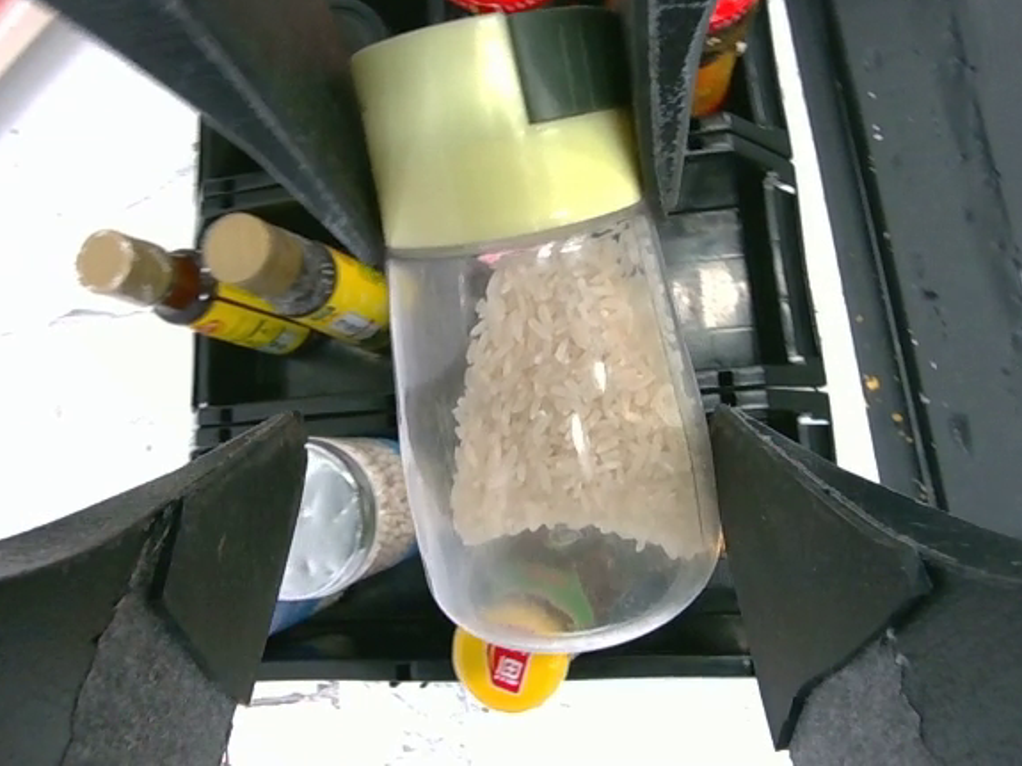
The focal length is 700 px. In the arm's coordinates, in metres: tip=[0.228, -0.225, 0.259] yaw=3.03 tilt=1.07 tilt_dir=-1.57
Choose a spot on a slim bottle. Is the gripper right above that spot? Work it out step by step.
Slim bottle: at (121, 267)
Going straight down, the gripper lands at: (505, 429)
Error right in the picture: about -0.180 m
Error up in the picture: about 0.073 m
Picture right, in the arm's axes = (cos(yaw), sin(yaw)) = (cos(3.03), sin(3.03)) = (-0.994, 0.111)
Picture up, in the arm's axes = (-sin(yaw), cos(yaw)) = (-0.111, -0.994)
Move = error right * picture right + error up * picture up = -0.180 * (-0.994, 0.111) + 0.073 * (-0.111, -0.994) = (0.171, -0.093) m
Target = tip + move = (0.228, -0.225) + (0.171, -0.093) = (0.399, -0.318) m
Length of the move = sqrt(0.171^2 + (-0.093)^2) = 0.195 m
Lined up (within 0.02 m)? 0.195 >= 0.02, so no
